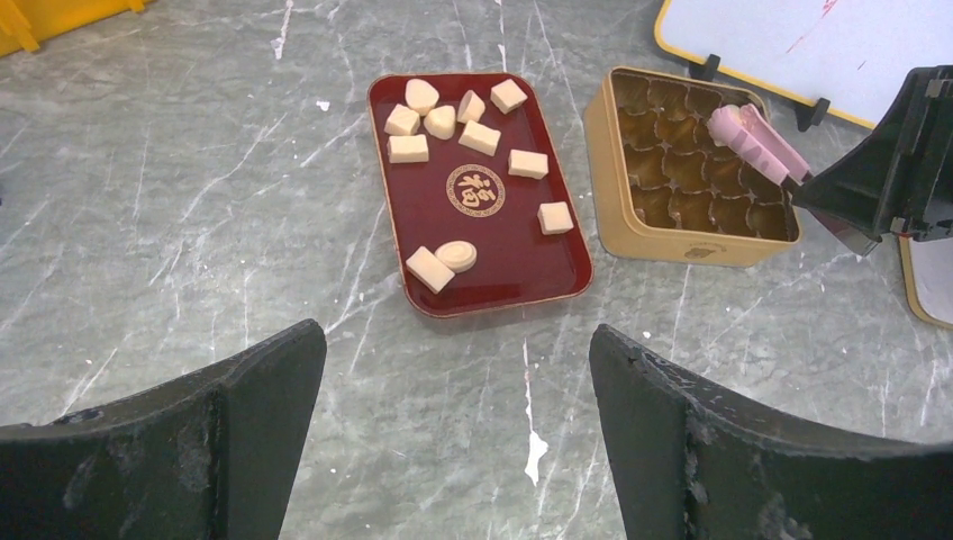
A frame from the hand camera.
| the red tray physical width | 16.7 cm. |
